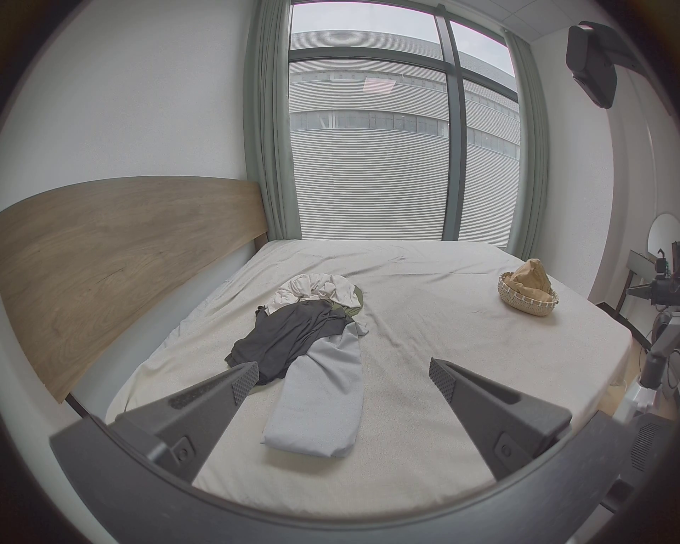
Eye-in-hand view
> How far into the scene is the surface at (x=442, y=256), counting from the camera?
1.068 metres
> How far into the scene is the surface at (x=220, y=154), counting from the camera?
0.831 metres
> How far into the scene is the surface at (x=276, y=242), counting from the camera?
1.340 metres
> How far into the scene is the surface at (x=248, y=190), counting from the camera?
1.081 metres
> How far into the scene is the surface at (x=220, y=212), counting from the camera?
0.790 metres
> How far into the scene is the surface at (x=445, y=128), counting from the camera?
1.206 metres
